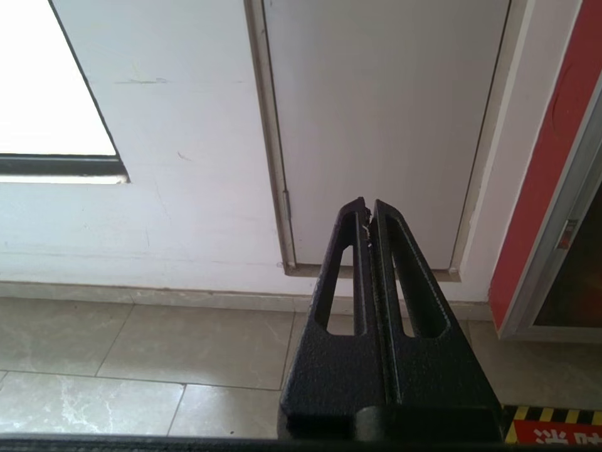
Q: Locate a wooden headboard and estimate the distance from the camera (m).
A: I don't see a wooden headboard.
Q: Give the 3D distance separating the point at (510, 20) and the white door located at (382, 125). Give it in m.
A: 0.34 m
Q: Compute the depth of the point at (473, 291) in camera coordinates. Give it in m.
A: 1.28 m
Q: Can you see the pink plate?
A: No
